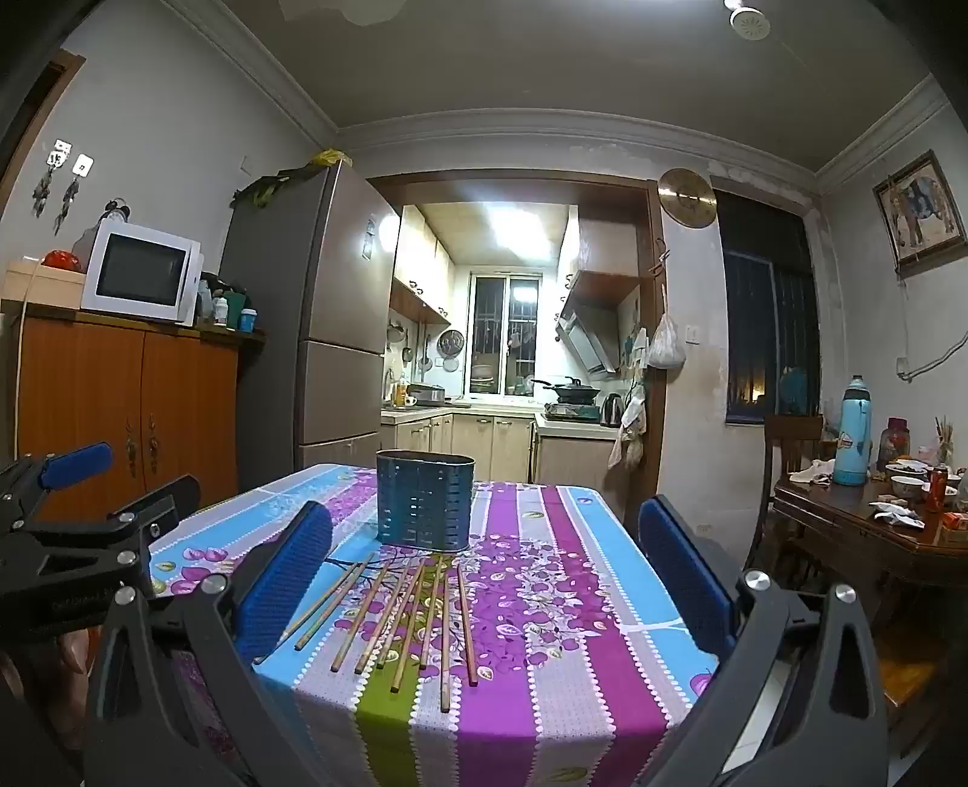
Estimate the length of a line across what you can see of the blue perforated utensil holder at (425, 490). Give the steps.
Actual size ≈ 14.1 cm
Edge pixels: (378, 497), (470, 504)
Size in pixels = √((470 − 378)² + (504 − 497)²) = 92 px
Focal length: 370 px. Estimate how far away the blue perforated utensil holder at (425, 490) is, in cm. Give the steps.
Depth = focal length × actual size ÷ size in pixels = 370 × 14.1 ÷ 92 = 56.7 cm
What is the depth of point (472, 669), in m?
0.267
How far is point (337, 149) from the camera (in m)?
1.785
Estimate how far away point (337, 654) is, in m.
0.266
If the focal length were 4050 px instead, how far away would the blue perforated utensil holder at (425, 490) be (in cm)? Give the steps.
Depth = focal length × actual size ÷ size in pixels = 4050 × 14.1 ÷ 92 = 620.7 cm
